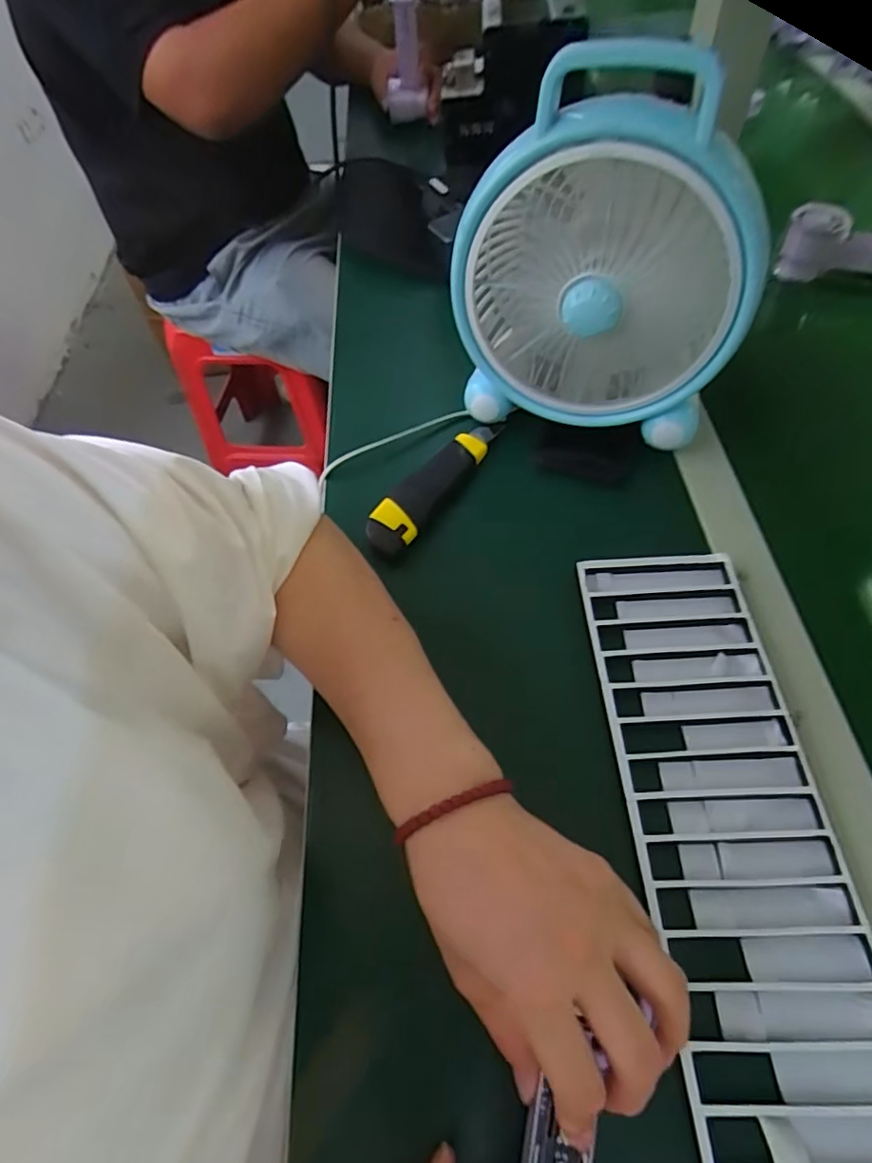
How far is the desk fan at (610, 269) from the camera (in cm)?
44.0
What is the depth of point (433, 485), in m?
0.491
